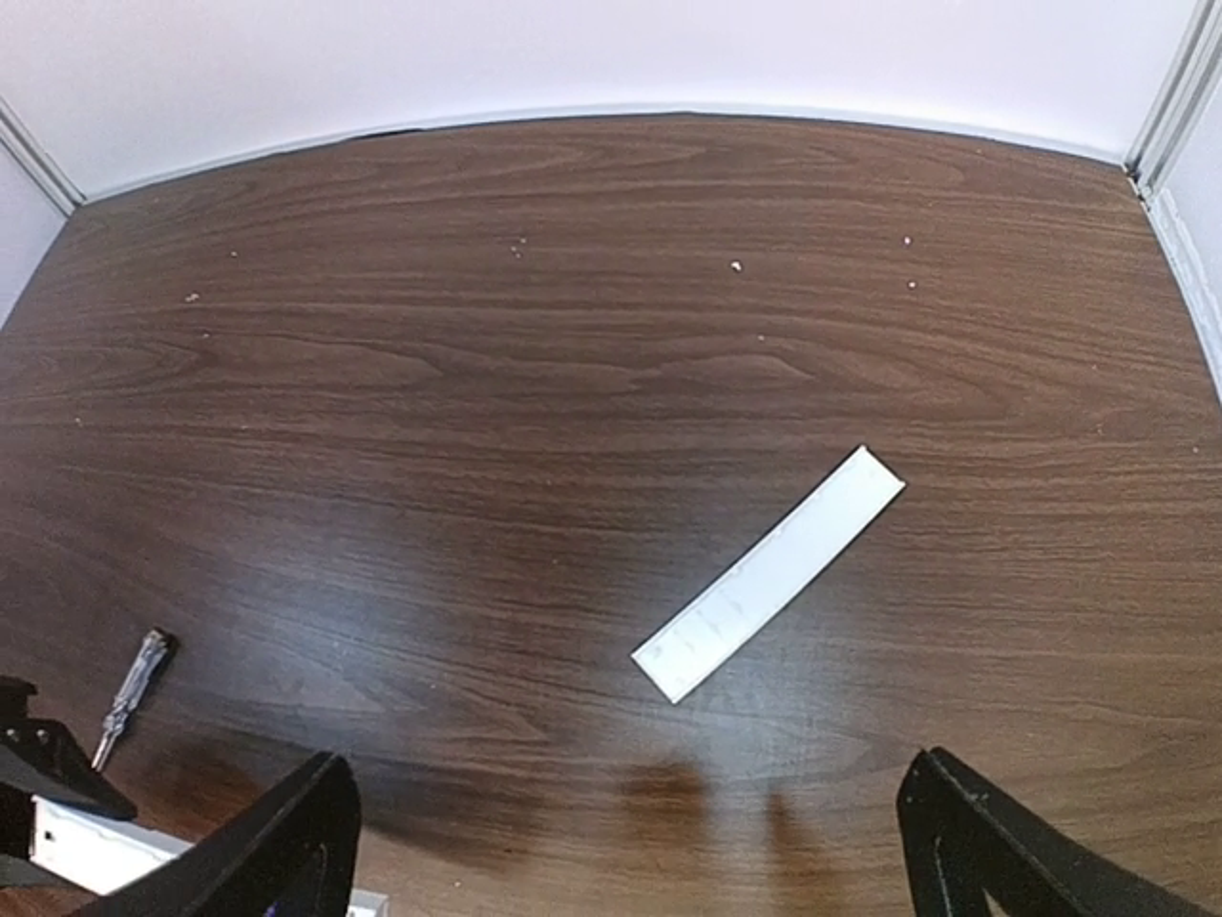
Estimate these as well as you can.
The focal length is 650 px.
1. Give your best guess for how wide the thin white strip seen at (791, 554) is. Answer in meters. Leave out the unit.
0.029
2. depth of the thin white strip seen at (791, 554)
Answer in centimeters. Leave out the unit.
28.8
